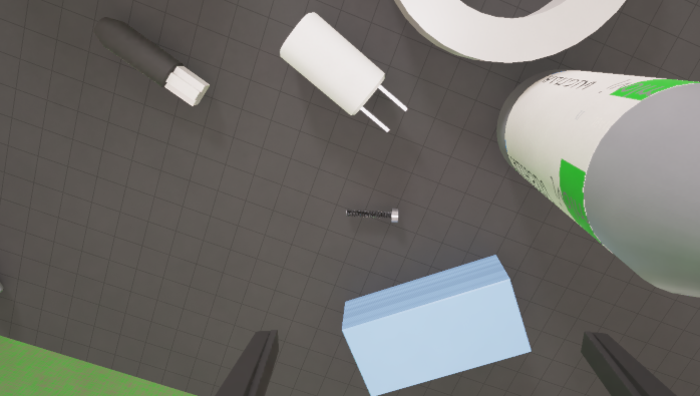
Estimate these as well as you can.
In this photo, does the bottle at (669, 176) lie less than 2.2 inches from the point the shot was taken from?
nope
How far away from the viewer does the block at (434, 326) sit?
8.6 inches
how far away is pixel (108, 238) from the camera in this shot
9.6 inches
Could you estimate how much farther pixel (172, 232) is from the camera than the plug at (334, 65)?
2.3 inches
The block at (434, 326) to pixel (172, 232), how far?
5.8 inches
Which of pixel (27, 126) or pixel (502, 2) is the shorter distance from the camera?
pixel (502, 2)
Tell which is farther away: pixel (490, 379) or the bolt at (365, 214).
pixel (490, 379)
